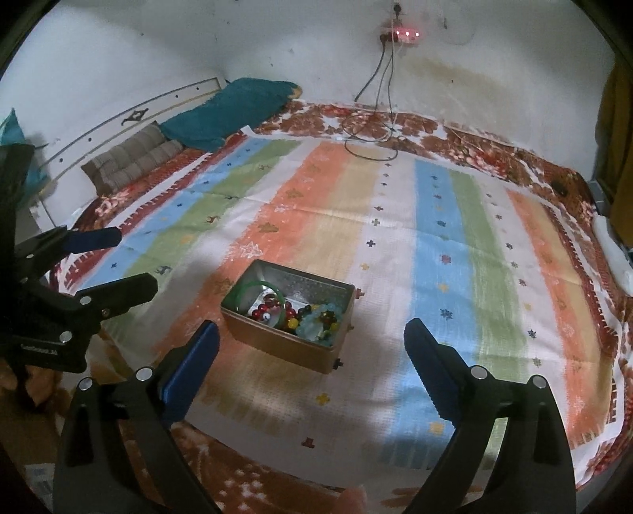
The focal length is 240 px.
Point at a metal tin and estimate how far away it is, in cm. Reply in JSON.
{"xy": [277, 344], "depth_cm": 25.5}
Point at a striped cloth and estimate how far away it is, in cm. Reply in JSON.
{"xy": [435, 237], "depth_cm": 43.2}
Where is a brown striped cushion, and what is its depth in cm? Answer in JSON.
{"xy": [131, 162], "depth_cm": 63.2}
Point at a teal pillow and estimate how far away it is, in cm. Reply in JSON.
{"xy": [234, 107], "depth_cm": 82.3}
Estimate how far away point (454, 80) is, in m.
0.691
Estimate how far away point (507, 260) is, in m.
0.394
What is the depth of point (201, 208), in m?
0.509
